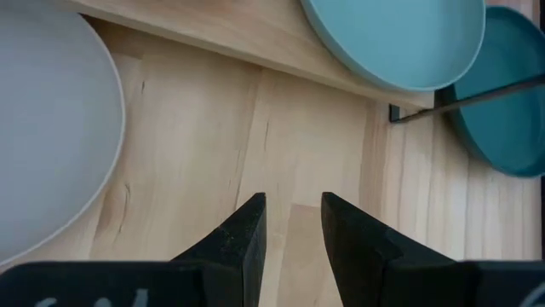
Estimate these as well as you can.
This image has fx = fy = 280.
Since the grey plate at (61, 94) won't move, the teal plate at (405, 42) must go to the left in the image to meet it.
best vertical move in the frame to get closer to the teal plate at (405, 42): up
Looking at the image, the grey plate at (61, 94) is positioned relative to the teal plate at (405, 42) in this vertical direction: down.
